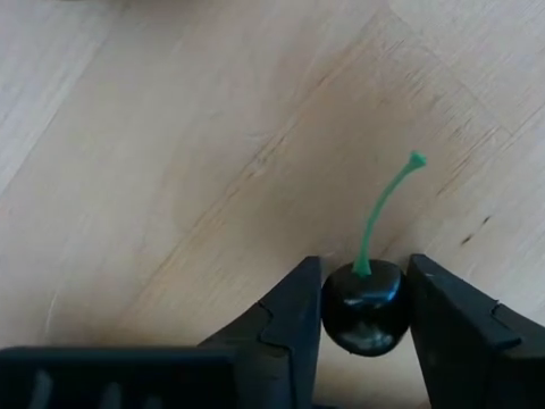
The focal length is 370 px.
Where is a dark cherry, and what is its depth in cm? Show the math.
Location: (366, 302)
Edges: (365, 275), (365, 356)
Apparent size = 356 − 275 = 81 px
Physical size ≈ 2.2 cm
Distance from the camera = focal length × physical size ÷ apparent size = 370 × 2.2 ÷ 81 = 10.0 cm
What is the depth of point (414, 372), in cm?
7.7
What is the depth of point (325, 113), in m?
0.09
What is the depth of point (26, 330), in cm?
10.9
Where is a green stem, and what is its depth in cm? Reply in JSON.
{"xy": [360, 268], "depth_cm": 10.1}
